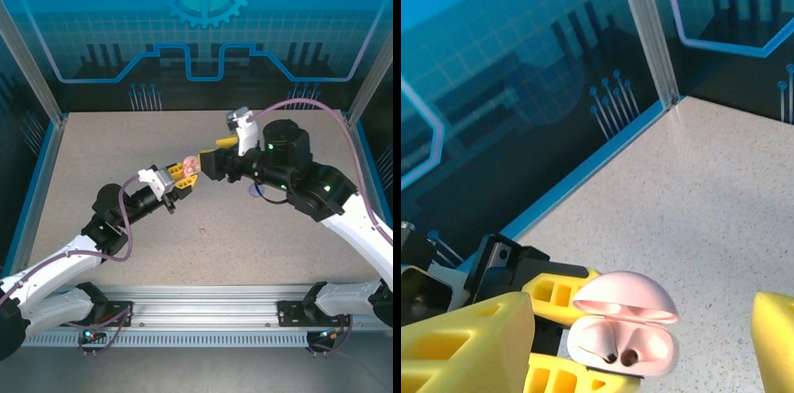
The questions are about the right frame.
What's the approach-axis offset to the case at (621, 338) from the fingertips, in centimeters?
That'd be 3.9 centimeters.
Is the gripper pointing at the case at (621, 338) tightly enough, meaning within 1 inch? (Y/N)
N
